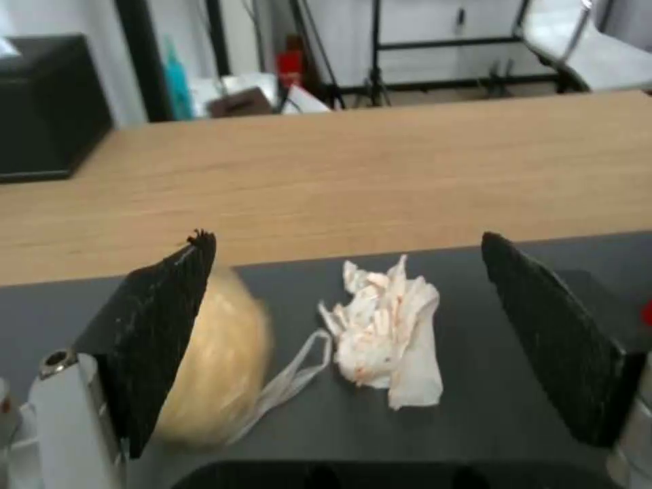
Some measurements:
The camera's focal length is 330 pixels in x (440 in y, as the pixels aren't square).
**Question:** Report the depth value at the crumpled napkin @ (384, 337).
A. 0.14 m B. 0.22 m C. 0.10 m
**Answer:** B

**Question:** Report the depth value at the spot at pixel (489, 197).
A. 0.34 m B. 0.57 m
**Answer:** A

**Question:** Report the depth value at the spot at pixel (157, 106).
A. 1.23 m B. 0.15 m C. 0.61 m D. 0.30 m
**Answer:** C

**Question:** Report the depth value at the spot at pixel (589, 240).
A. 0.17 m B. 0.29 m C. 0.89 m D. 0.51 m
**Answer:** B

**Question:** Report the depth value at the spot at pixel (218, 429).
A. 0.12 m B. 0.09 m C. 0.18 m
**Answer:** C

